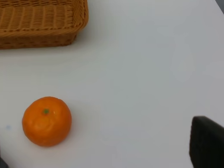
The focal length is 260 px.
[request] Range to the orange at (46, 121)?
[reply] about 371 mm
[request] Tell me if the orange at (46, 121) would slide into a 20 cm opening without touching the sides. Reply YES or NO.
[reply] YES
